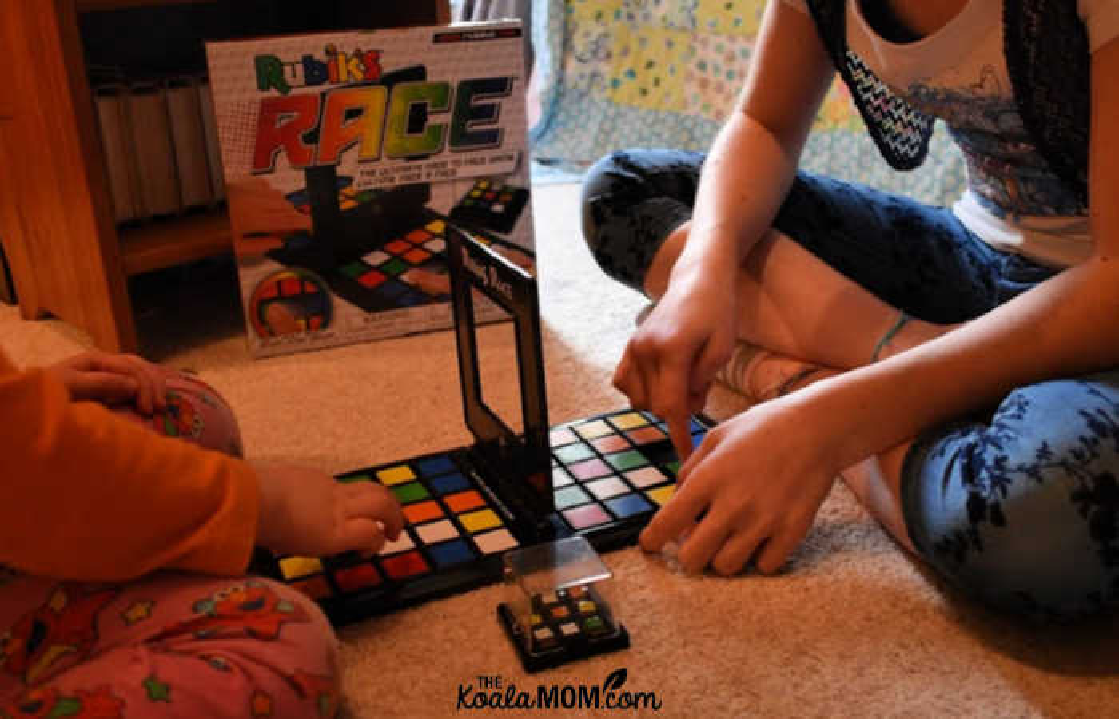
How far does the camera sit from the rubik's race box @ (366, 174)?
approximately 1.54 m

